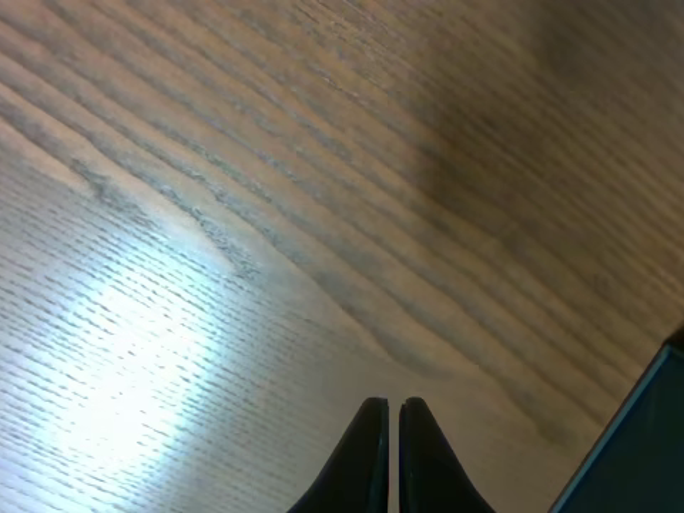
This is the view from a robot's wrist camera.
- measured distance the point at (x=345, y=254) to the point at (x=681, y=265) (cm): 15.9
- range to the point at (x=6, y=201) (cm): 19.0
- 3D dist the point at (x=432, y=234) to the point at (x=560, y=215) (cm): 5.8
